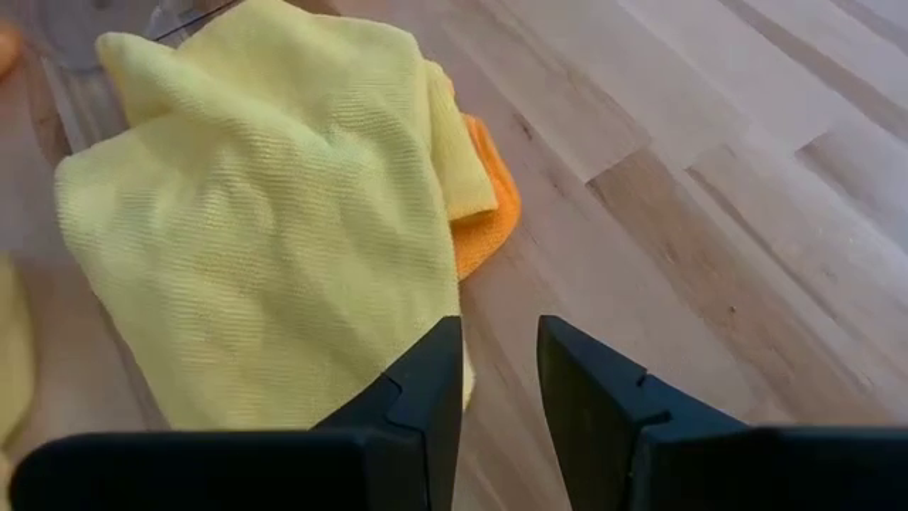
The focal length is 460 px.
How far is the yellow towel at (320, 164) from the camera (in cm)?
18.3
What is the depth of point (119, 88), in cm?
22.6
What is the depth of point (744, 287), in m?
0.201
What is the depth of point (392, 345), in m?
0.172
